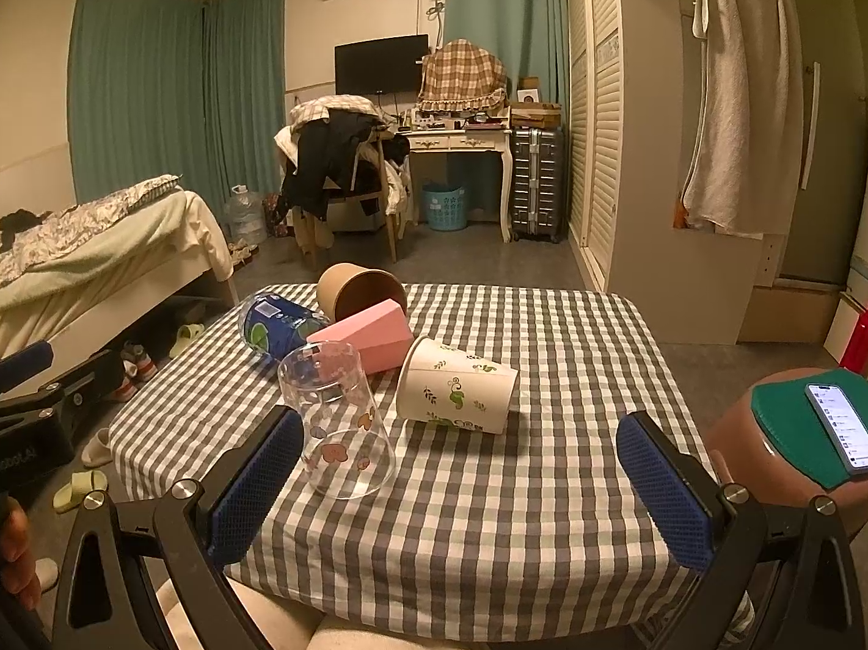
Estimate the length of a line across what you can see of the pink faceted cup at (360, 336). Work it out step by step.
Actual size ≈ 5.8 cm
Endpoints: (351, 316), (376, 372)
Size in pixels = √((376 - 351)² + (372 - 316)²) = 61 px
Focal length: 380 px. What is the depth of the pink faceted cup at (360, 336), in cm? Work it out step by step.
Distance = focal length × actual size / size in pixels = 380 × 5.8 / 61 = 36.1 cm
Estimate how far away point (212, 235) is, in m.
1.359
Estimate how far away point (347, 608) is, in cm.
17.9
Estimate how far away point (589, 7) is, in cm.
137.4
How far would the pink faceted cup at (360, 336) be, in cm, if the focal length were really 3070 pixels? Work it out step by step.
Distance = focal length × actual size / size in pixels = 3070 × 5.8 / 61 = 291.9 cm
